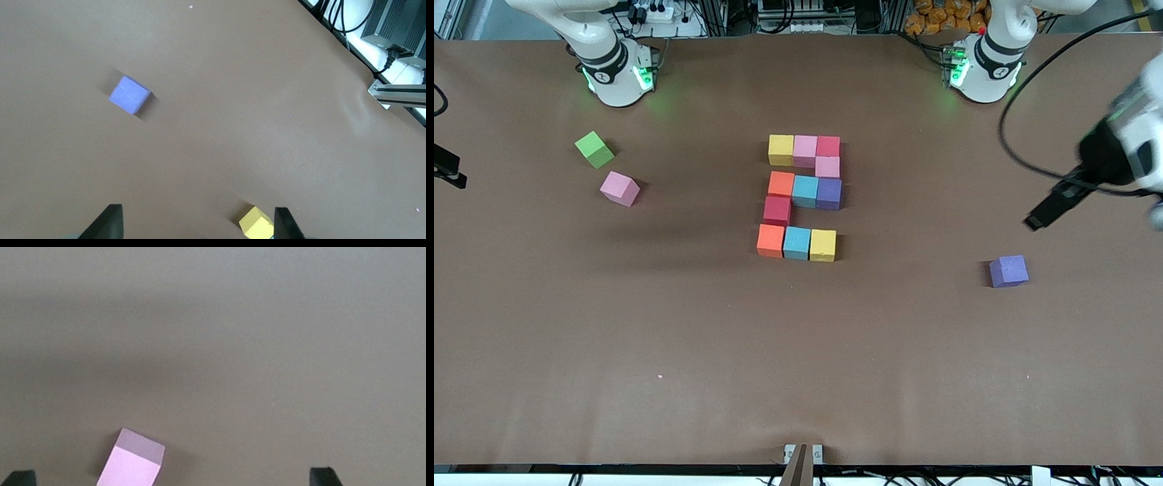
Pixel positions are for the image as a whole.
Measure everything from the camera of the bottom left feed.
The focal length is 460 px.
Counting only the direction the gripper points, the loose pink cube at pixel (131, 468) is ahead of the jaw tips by 38.9 cm.
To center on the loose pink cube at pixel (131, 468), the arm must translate left.
